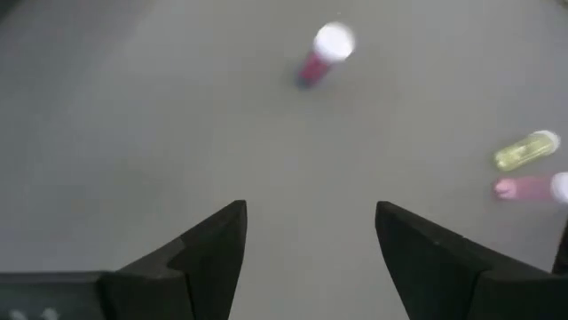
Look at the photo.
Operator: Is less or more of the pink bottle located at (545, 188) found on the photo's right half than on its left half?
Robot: more
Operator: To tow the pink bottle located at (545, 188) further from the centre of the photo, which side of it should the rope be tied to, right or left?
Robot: right
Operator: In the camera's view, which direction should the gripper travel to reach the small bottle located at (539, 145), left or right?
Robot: right
